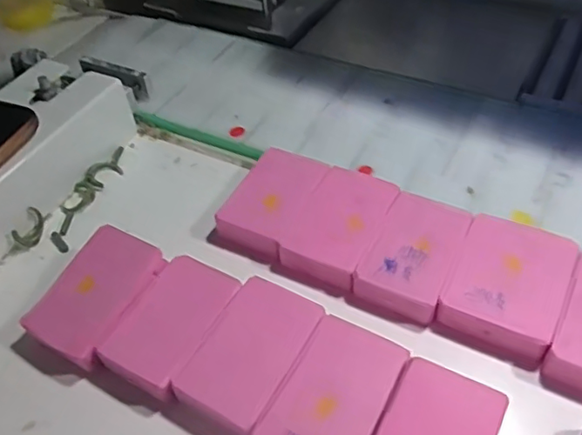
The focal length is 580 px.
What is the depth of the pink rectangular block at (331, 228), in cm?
32.7
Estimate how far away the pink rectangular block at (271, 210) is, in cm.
34.3
